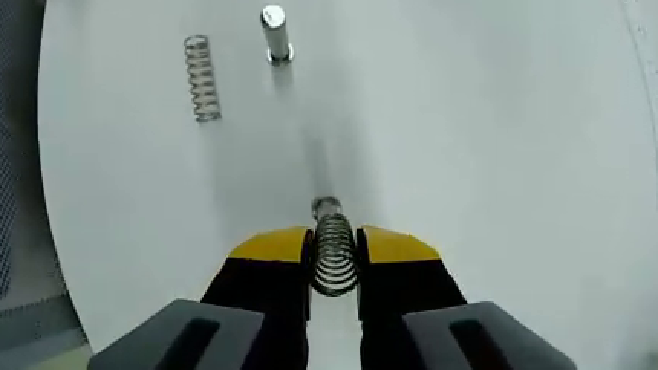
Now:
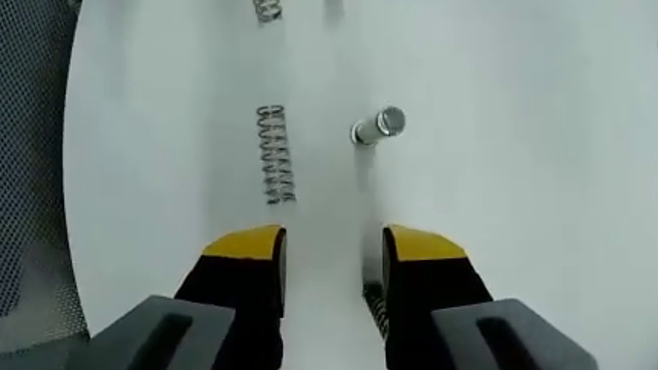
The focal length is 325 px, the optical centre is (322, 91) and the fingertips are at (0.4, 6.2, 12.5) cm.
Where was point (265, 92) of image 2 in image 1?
[192, 28]
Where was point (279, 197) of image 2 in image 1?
[207, 116]
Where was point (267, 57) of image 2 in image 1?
[193, 1]
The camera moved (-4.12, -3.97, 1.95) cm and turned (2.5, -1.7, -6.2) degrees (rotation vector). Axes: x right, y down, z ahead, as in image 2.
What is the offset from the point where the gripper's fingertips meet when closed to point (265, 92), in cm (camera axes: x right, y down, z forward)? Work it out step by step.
Same point in image 1: (192, 28)
Lens distortion: too large to triangulate
Depth by eye: about 18.2 cm
Right of the camera = (x - centre x) * depth / focal length = (265 - 322) * 18.2 / 325 = -3.2 cm
Down from the camera = (y - centre y) * depth / focal length = (92 - 91) * 18.2 / 325 = 0.1 cm
From the fingertips = (right, down, depth) - fingertips = (-3.2, 0.1, 18.2) - (0.4, 6.2, 12.5) = (-3.6, -6.1, 5.7) cm
Between the fingers? no
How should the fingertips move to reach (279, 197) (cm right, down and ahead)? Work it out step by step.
Same point in image 1: (207, 116)
Lens distortion: small
Without the rotation = (207, 116) rotated by (-2.5, 1.7, 6.2) degrees = (215, 118)
Parallax in y = 118 - 197 = -79 px
Pixels from centre = 118 - 91 = 27 px
Depth = (focal length * move down - pixels from centre * move ahead) / parallax = (325 * (-3.97) - 27 * 1.95) / (-79) = (-1290.25 - 52.65) / (-79) = -1342.9 / (-79) = 17.0 cm
Right of the camera: about -2.4 cm
Down from the camera: about 5.8 cm
From the fingertips = (right, down, depth) - fingertips = (-2.4, 5.8, 17.0) - (0.4, 6.2, 12.5) = (-2.8, -0.4, 4.5) cm
Between the fingers? no
